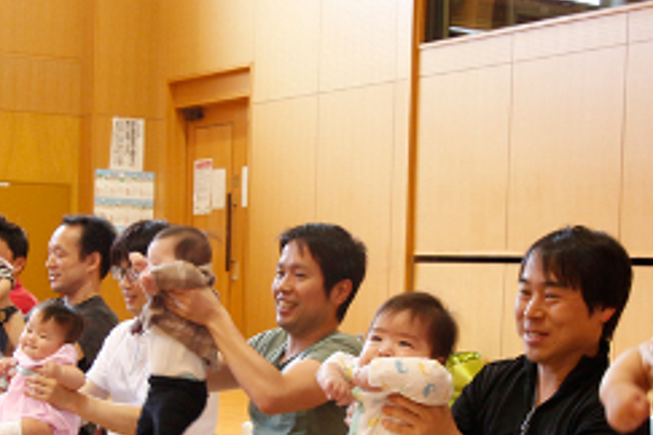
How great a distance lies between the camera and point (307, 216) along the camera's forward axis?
10.2 m

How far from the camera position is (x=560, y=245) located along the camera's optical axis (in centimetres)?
263

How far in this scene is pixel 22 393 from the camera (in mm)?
3972

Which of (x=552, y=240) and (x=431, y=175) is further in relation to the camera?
(x=431, y=175)

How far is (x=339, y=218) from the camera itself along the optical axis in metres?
9.82

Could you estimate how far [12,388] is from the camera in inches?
158

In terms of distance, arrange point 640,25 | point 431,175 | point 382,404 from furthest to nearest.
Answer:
1. point 431,175
2. point 640,25
3. point 382,404

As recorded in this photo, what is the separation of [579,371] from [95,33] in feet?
32.4

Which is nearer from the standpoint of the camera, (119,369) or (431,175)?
(119,369)

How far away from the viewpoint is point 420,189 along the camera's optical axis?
9.04 meters

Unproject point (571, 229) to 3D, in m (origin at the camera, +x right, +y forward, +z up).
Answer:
(0.49, 2.67, -0.03)

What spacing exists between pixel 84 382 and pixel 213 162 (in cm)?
799

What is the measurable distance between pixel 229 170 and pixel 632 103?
4.78 metres

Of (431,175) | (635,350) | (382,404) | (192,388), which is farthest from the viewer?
(431,175)

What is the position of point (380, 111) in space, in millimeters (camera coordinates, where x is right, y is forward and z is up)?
(379, 9446, 747)

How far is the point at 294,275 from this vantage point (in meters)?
3.26

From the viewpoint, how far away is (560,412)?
8.50ft

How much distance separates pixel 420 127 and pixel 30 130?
4.33 meters

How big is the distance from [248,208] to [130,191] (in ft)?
4.15

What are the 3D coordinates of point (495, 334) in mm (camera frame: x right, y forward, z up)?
(1043, 8107, -722)

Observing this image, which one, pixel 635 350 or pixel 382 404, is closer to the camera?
pixel 635 350

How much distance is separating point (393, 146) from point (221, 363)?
19.6ft

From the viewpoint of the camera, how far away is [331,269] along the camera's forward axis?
328cm
